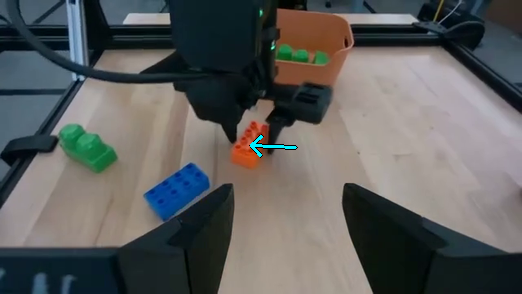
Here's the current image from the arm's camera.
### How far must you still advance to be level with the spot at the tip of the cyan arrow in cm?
21.0

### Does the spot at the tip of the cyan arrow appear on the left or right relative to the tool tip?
left

